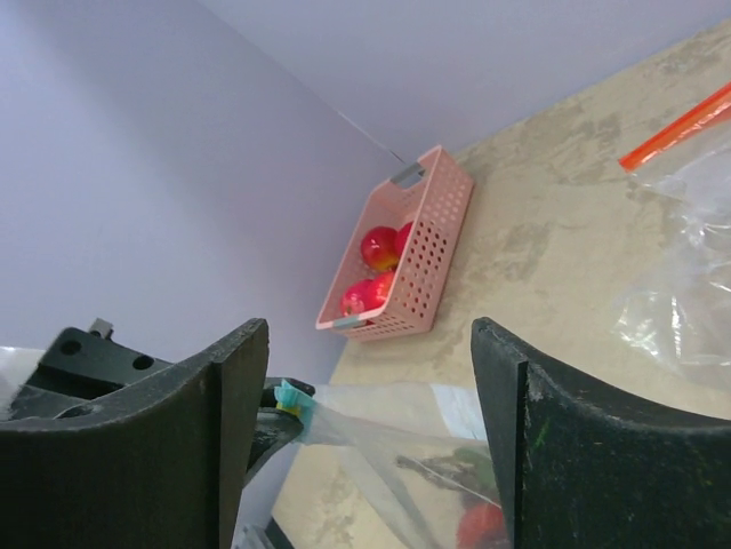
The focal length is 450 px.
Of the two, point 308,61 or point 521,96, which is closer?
point 521,96

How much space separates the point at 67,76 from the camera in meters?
0.666

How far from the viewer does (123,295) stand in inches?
26.65

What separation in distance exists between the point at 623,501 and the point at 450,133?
80.2 centimetres

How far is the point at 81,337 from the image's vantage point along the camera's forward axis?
0.202 metres

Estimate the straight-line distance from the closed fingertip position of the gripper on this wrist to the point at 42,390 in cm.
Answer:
14.2

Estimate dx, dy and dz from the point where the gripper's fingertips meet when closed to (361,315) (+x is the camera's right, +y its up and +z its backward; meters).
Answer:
(-0.014, -0.031, -0.457)

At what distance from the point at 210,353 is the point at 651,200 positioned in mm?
439

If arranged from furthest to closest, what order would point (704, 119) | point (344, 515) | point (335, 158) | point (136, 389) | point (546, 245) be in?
point (335, 158) > point (344, 515) > point (546, 245) > point (704, 119) > point (136, 389)

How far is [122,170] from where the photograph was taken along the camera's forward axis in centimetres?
69.1

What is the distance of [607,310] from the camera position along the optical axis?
0.397 metres

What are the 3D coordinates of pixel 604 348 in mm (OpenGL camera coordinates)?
(198, -58, -380)

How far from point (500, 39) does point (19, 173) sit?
0.692 meters

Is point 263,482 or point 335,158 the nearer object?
point 263,482

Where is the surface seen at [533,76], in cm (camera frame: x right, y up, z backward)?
(22.5, 28.5, -62.1)

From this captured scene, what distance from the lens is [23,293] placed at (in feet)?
2.019

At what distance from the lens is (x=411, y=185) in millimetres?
780

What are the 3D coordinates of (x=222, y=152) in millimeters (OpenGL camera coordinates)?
(-259, 219, -766)

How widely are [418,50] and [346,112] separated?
238mm

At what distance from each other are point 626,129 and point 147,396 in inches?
21.75

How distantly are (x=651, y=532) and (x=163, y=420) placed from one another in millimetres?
77

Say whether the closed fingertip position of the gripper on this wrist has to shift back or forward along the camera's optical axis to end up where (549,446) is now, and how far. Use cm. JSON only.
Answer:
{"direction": "back", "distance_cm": 6.3}

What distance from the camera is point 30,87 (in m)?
0.642

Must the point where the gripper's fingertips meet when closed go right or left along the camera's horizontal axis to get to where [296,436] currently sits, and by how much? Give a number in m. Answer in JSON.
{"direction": "left", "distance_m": 0.029}

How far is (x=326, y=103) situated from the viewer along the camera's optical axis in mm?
871

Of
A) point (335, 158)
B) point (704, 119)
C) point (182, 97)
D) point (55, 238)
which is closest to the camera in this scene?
point (704, 119)

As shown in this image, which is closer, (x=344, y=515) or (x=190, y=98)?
(x=344, y=515)
